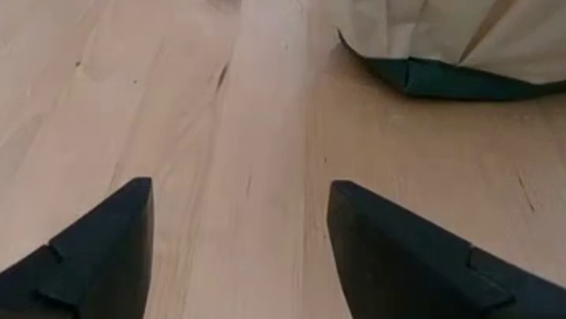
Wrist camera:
Point (325, 218) sits 250 mm from the camera.
In the real scene, point (503, 202) and point (346, 310) are separated by 108 mm, point to point.
The distance between the lens and point (346, 310) is 221 mm.
As the crow flies, point (100, 255) to point (312, 0) is 337 mm.
In this image, the depth of point (503, 202) is roughly 277 mm.
Seen from the camera, point (18, 163) lies at a depth of 236 mm.
